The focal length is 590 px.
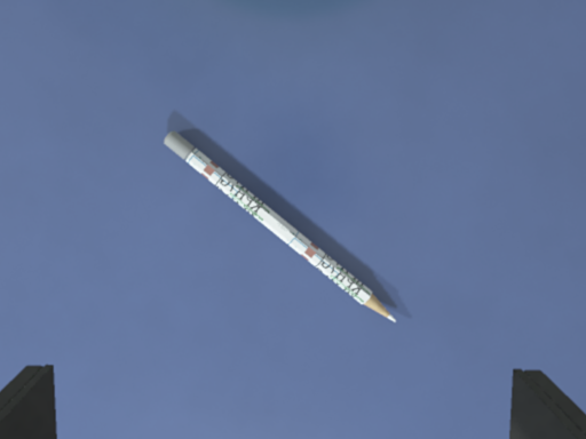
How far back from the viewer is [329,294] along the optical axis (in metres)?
0.29

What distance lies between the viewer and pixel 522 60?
10.87 inches

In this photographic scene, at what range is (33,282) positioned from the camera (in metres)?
0.30

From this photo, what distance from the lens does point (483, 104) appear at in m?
0.28

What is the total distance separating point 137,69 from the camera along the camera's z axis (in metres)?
0.28

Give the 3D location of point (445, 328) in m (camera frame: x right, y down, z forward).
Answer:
(0.075, 0.054, 0.296)

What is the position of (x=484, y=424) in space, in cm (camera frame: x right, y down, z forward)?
(9.6, 10.2, 30.3)

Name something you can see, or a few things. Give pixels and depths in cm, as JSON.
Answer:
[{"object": "pencil", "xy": [274, 222], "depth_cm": 28.2}]

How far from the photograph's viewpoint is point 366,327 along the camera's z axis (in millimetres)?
297

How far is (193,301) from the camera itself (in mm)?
297

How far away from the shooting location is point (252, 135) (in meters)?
0.28
